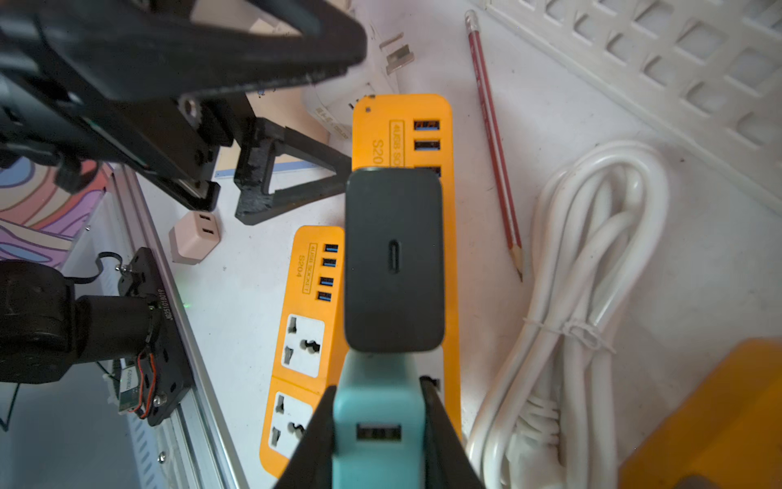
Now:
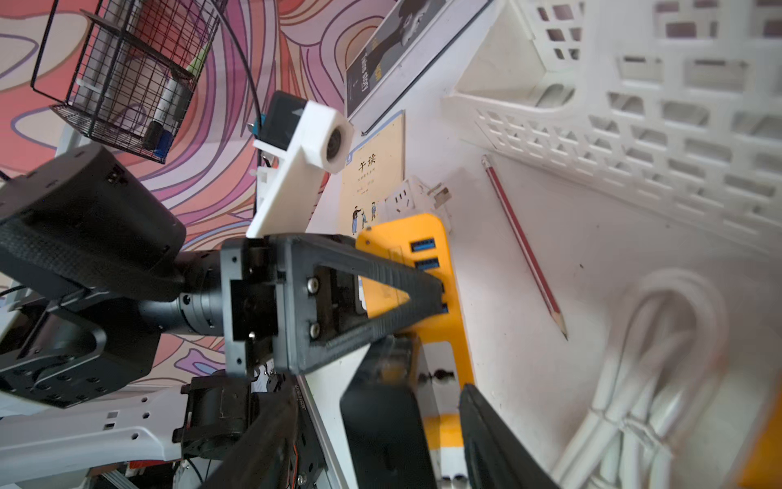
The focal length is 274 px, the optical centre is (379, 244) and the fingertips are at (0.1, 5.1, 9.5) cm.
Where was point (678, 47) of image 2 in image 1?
out of view
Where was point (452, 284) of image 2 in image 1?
[450, 170]
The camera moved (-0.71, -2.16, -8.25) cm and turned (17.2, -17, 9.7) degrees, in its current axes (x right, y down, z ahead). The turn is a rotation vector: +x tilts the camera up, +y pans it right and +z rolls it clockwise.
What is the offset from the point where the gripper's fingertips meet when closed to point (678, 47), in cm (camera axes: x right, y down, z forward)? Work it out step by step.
Same point in image 1: out of view, so can't triangulate
Depth by eye ≈ 8.9 cm
Right of the camera ≈ 9.8 cm
Down from the camera ≈ -6.0 cm
Offset = (right, down, depth) - fingertips = (9.8, -6.0, 8.9) - (0.1, 5.1, 9.5) = (9.7, -11.1, -0.6) cm
Between the fingers? no
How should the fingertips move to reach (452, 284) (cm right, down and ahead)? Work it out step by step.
Same point in image 1: (450, 170)
Lens distortion: small
With the camera's turn undone = (450, 170) rotated by (-17.2, 17, -9.7) degrees = (533, 231)
Shift in x = 533 - 452 = 81 px
Pixels from centre = 533 - 379 = 154 px
Depth = (focal length × move right - pixels from centre × move ahead) / shift = (274 × (-0.71) - 154 × (-8.25)) / 81 = (-194.54 - (-1270.5)) / 81 = 1075.96 / 81 = 13.3 cm
Right of the camera ≈ 3.6 cm
Down from the camera ≈ 1.8 cm
Offset = (right, down, depth) - fingertips = (3.6, 1.8, 13.3) - (0.1, 5.1, 9.5) = (3.5, -3.3, 3.8) cm
Between the fingers? no
